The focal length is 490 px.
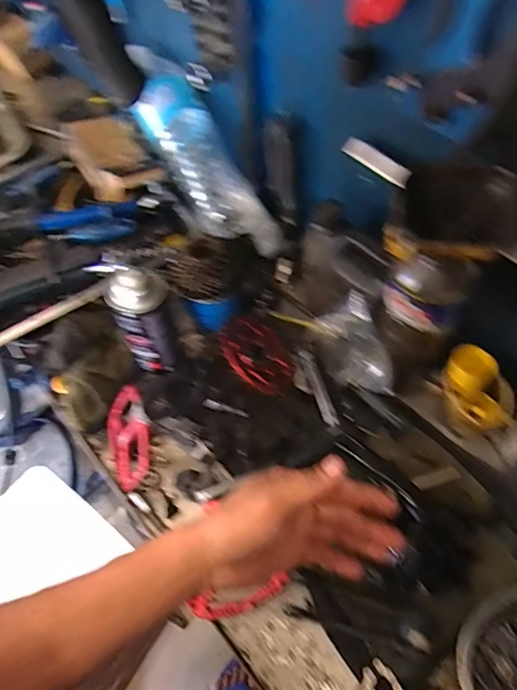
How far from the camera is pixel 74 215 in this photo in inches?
27.36

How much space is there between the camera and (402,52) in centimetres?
41.6

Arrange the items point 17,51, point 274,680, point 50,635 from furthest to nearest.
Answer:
point 17,51 → point 274,680 → point 50,635

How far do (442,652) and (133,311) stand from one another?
1.572 ft

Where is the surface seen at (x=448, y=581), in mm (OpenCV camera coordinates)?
(201, 250, 515)

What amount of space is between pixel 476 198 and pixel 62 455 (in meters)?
1.45

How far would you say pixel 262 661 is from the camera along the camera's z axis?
0.50m

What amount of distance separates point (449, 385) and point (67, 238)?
535 millimetres

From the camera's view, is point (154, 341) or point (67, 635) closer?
point (67, 635)

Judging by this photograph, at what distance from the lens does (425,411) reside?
25.14 inches

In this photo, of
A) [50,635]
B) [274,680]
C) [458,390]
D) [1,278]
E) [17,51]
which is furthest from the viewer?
[17,51]

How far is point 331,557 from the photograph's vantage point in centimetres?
40.9

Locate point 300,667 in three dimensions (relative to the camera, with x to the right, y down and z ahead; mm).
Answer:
(42, 323, 488)

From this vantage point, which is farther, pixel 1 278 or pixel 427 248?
pixel 1 278

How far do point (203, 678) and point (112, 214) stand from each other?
3.696ft

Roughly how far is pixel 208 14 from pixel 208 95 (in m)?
0.11

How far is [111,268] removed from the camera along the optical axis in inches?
26.56

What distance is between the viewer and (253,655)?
1.646 ft

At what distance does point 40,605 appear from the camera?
1.200ft

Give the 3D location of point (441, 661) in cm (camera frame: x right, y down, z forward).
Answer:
(18.4, 31.8, 49.0)

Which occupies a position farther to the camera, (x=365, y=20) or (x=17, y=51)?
(x=17, y=51)

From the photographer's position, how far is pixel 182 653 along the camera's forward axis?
1.24 meters

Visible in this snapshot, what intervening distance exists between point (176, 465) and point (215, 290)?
0.23 m
